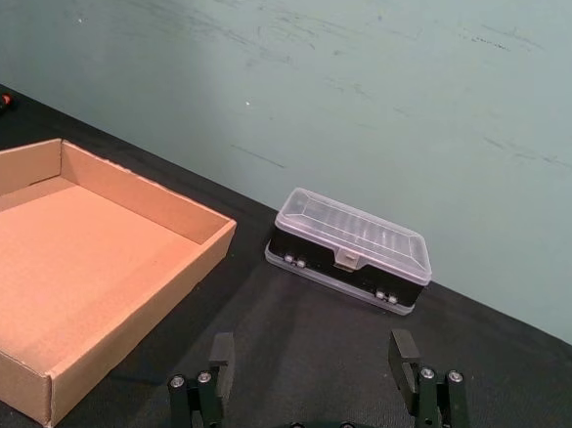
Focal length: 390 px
- Camera distance of the spot at (x=455, y=112)? Answer in a sentence.
- From the viewpoint of this photo, the spot at (x=455, y=112) is 61.4 centimeters away.
- Could you work out the distance between the spot at (x=319, y=301) and the spot at (x=349, y=346)? Answer in a sentence.
- A string stretched from the spot at (x=319, y=301) to the spot at (x=349, y=346) would measure 5.2 centimeters.
- Determine whether the spot at (x=393, y=249) or the spot at (x=293, y=41) is closer to the camera. Answer in a sentence.
- The spot at (x=393, y=249) and the spot at (x=293, y=41) differ in depth, and the closer of them is the spot at (x=393, y=249).
- How much further away from here is the spot at (x=347, y=196) than the spot at (x=319, y=301)? Answer in a sentence.
- Along the optical axis, the spot at (x=347, y=196) is offset behind the spot at (x=319, y=301) by 37.4 centimeters.
- Hey, which is nearer the camera, the spot at (x=349, y=346) or the spot at (x=260, y=61)? Answer in a sentence.
- Weighing the spot at (x=349, y=346) against the spot at (x=260, y=61) for camera distance, the nearer is the spot at (x=349, y=346).
- Estimate the distance that separates the spot at (x=455, y=112) and the spot at (x=347, y=196). Answer in a sentence.
- The vector from the spot at (x=455, y=112) to the spot at (x=347, y=196) has a length of 23.2 centimeters.
- The spot at (x=393, y=249) to the spot at (x=260, y=61), how far? Answer in a sentence.
- The spot at (x=260, y=61) lies at a distance from the spot at (x=393, y=249) of about 46.1 centimeters.
